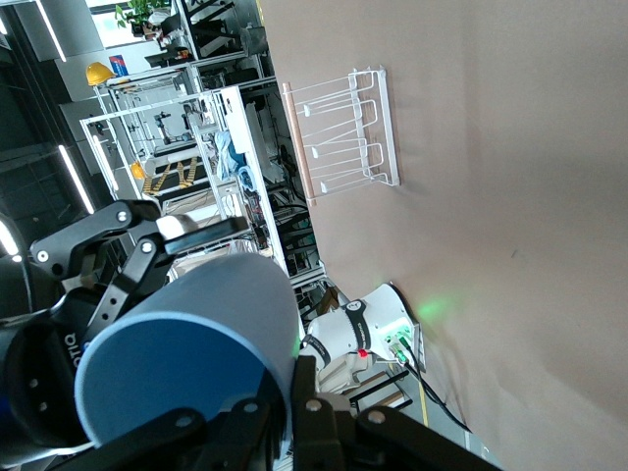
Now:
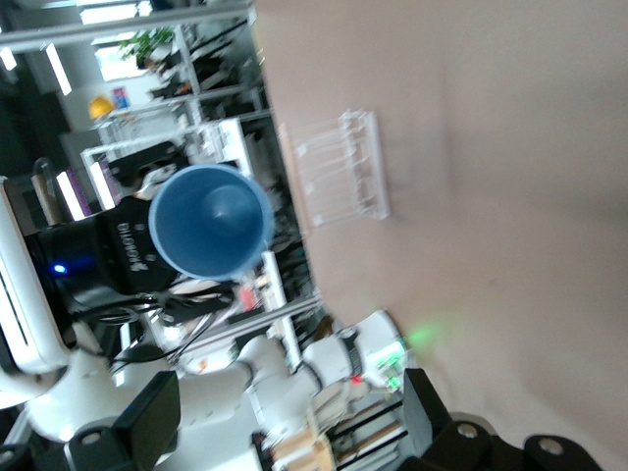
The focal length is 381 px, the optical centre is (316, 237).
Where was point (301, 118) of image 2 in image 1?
[306, 80]
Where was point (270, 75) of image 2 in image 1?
[271, 33]
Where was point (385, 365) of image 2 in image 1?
[392, 339]
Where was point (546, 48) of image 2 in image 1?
out of view
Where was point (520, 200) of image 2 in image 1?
[551, 162]
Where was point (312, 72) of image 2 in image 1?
[317, 27]
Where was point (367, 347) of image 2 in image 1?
[374, 322]
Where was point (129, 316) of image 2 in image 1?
moved
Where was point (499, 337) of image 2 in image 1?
[517, 311]
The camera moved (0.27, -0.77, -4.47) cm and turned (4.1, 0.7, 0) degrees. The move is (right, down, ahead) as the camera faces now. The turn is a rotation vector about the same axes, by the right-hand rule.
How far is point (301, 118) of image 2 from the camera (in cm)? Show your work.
In image 1: (306, 80)
Lens distortion: small
Corrected for the turn = (306, 80) rotated by (-4.1, -0.7, 0) degrees = (302, 111)
Disparity in y = 111 - 118 = -7 px, too small to triangulate
Depth ≈ 120.8 cm
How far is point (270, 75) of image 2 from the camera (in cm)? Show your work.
In image 1: (271, 33)
Lens distortion: small
Corrected for the turn = (271, 33) rotated by (-4.1, -0.7, 0) degrees = (268, 67)
Disparity in y = 67 - 75 = -8 px, too small to triangulate
Depth ≈ 138.8 cm
